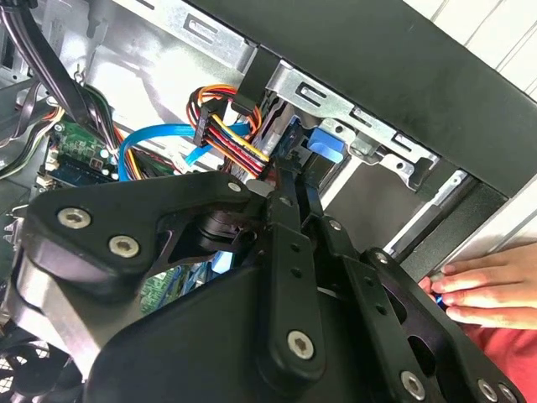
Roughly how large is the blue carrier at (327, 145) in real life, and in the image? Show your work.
Physical size ≈ 1.7 cm
Endpoints: (309, 136), (342, 153)
Apparent size = √((342 − 309)² + (153 − 136)²) = 37 px
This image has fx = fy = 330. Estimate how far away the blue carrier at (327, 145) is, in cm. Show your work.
Distance from the camera = focal length × physical size ÷ apparent size = 330 × 1.7 ÷ 37 = 15.2 cm
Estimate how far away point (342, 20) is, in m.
0.113
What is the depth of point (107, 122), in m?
0.231
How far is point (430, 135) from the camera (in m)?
0.134
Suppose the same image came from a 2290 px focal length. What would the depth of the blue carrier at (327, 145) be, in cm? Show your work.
Distance from the camera = focal length × physical size ÷ apparent size = 2290 × 1.7 ÷ 37 = 105.2 cm
